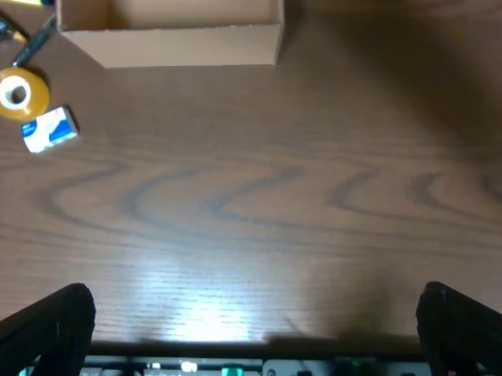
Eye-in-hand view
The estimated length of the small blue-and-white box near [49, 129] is 2 in.
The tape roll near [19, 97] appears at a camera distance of 15 in.
